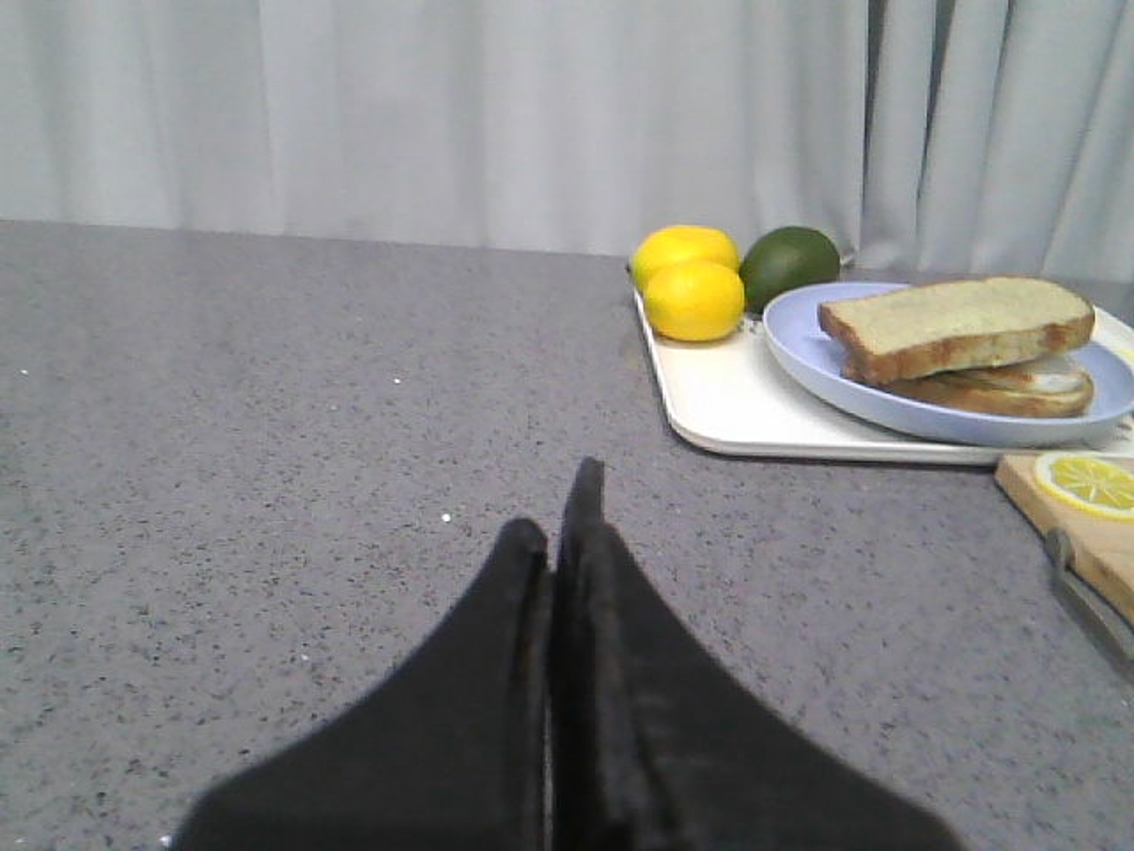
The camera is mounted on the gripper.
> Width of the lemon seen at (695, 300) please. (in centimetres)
6.7 cm
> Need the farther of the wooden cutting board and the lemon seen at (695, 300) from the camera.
The lemon
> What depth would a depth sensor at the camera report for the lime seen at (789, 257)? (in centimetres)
63.4 cm
